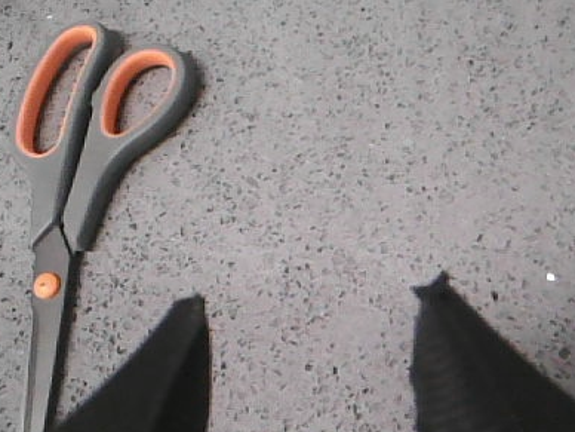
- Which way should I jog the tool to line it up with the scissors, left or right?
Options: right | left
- left
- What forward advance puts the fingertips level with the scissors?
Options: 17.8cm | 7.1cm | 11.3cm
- 17.8cm
